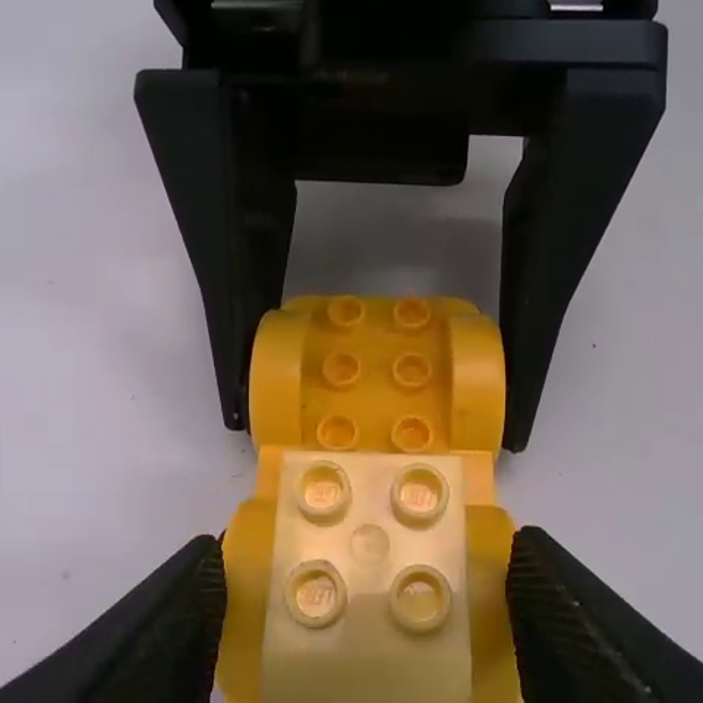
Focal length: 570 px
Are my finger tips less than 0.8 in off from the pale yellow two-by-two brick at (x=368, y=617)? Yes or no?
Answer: Yes
